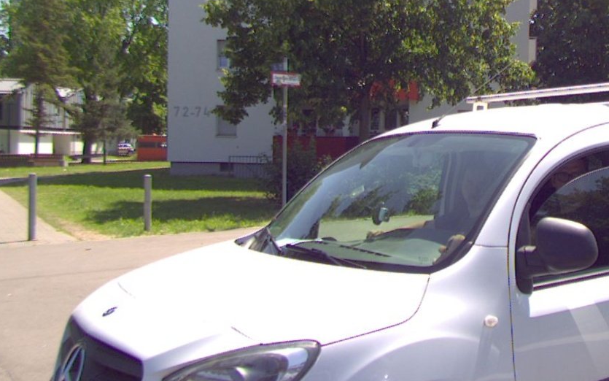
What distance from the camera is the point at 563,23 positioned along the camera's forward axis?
67504mm

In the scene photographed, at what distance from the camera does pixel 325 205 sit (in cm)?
386

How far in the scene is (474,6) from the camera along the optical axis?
16.1m

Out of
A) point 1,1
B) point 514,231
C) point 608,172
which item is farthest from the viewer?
point 1,1

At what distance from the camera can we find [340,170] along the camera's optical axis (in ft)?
13.0

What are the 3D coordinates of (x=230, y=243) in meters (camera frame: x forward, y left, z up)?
(3.68, 0.34, -0.24)

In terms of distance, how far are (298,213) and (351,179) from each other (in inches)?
13.1

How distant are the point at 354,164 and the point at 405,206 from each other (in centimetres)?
64

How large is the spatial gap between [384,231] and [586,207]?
1.17 m

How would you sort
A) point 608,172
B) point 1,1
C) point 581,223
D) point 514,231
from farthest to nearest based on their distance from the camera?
point 1,1
point 514,231
point 608,172
point 581,223

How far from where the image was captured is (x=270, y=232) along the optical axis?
3901mm

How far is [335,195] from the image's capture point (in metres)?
3.91

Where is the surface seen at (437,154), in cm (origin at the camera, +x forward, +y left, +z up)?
(336, -63, 16)

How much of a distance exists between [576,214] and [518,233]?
0.46m

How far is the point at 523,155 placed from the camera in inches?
109

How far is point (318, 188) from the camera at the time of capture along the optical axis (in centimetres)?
401

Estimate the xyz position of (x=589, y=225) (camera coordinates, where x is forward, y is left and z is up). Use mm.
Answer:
(3192, -1322, -162)

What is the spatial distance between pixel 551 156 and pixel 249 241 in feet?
4.87

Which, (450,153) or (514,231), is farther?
(514,231)

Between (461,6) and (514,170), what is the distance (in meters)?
14.3

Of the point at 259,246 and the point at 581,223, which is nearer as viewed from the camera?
the point at 581,223

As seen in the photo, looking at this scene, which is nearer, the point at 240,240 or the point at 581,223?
the point at 581,223

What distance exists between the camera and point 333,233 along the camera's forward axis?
153 inches
